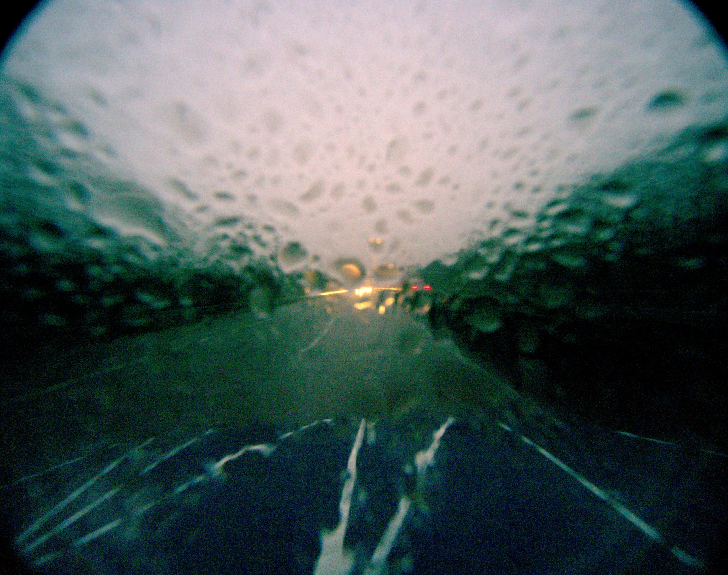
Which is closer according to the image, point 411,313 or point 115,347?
point 115,347

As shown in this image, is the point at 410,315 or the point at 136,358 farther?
the point at 410,315

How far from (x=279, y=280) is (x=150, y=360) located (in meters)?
63.6

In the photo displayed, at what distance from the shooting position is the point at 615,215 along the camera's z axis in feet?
136

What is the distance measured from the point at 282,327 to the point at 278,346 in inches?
152

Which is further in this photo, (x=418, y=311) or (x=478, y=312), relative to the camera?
(x=418, y=311)

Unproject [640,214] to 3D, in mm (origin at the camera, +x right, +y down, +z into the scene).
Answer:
(40216, -11103, 37371)

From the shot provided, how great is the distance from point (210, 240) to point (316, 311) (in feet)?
144

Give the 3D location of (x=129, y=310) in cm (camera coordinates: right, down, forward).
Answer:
(-2734, 235, 2964)

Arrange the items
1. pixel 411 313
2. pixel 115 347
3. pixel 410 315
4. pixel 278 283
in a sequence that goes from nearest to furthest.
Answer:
pixel 115 347 → pixel 410 315 → pixel 411 313 → pixel 278 283

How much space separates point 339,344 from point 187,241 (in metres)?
42.4

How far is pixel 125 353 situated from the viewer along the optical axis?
7452 mm

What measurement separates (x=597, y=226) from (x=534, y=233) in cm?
1032

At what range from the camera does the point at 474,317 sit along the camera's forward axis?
9352mm

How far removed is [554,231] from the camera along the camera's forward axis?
4480cm

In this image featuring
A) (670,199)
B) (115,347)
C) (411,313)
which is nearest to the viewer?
(115,347)

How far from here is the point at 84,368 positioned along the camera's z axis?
6.05 meters

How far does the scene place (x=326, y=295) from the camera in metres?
60.4

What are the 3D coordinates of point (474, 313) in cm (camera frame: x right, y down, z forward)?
(379, 81, 886)

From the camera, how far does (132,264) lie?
24977 mm

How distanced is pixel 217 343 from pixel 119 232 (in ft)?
142

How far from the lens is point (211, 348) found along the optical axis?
7679 millimetres

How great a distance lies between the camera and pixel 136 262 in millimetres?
30300
